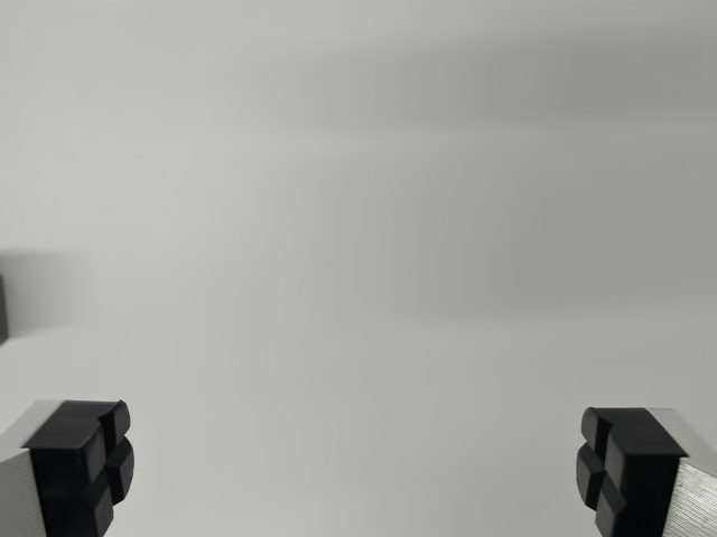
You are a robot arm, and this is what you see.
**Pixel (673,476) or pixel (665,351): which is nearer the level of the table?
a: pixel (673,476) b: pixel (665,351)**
b

